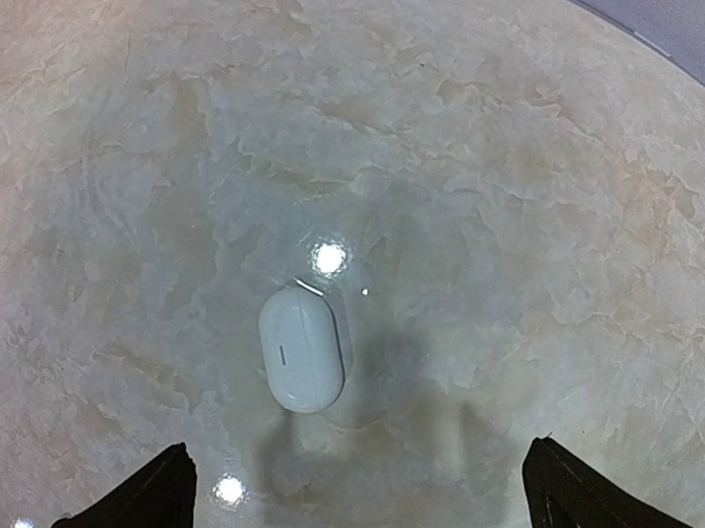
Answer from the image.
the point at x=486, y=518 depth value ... 0.21 m
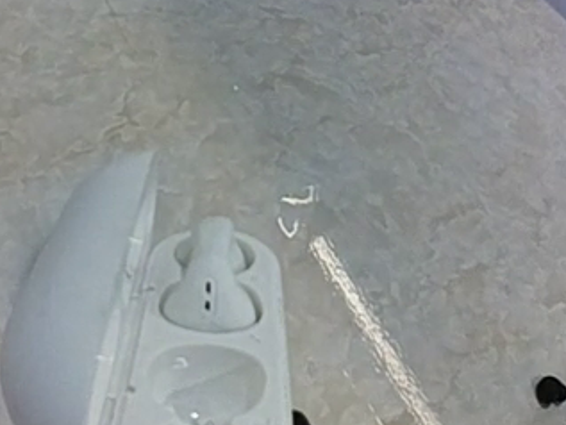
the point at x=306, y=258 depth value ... 0.42 m
